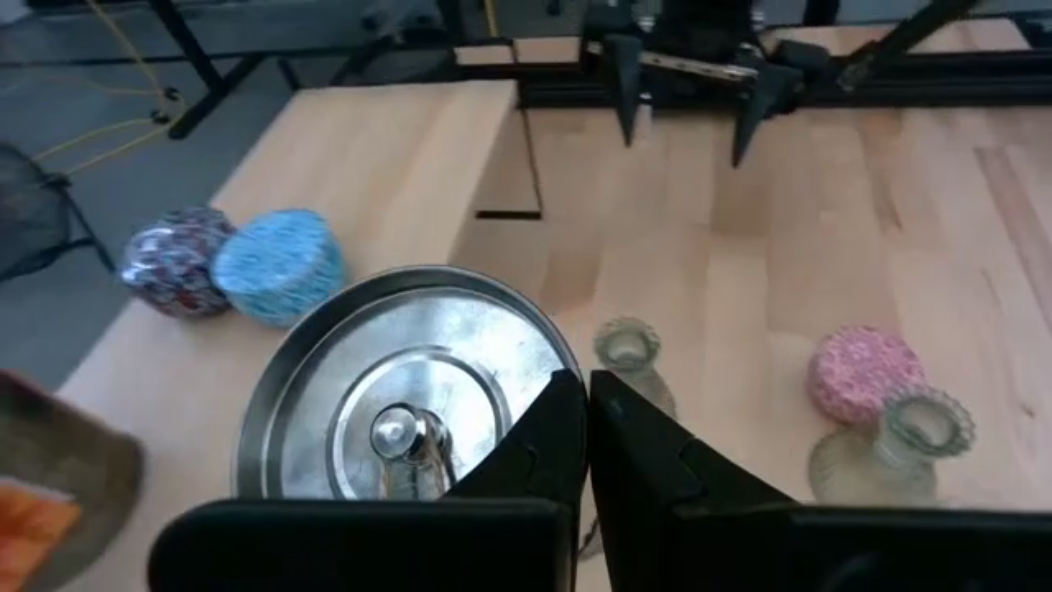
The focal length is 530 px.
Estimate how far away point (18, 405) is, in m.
0.20
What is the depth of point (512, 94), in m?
0.41
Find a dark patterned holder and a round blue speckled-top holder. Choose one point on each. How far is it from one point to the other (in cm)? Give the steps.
Dark patterned holder: at (173, 247), depth ≈ 29.4 cm
Round blue speckled-top holder: at (280, 272), depth ≈ 27.1 cm
Gap in the image plane ≈ 7.3 cm
Depth gap = 29.4 - 27.1 = 2.3 cm
Straight-line distance = √(gap in the image plane² + depth gap²) = √(7.3² + 2.3²) = 7.7 cm
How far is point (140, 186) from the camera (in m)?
2.23
